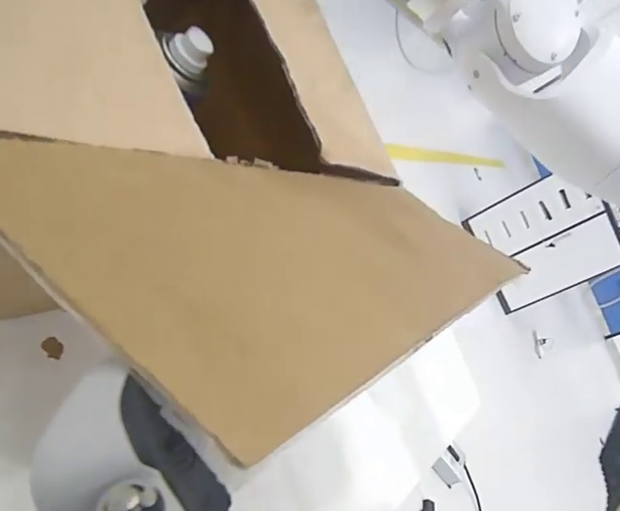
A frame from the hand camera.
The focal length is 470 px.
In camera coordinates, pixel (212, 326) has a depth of 12.6cm.
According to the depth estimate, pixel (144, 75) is 21.8cm from the camera.
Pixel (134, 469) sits 8.4cm from the camera.
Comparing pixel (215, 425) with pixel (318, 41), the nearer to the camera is pixel (215, 425).
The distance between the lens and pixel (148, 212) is 16.0cm.
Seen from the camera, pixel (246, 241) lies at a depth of 17.4cm.
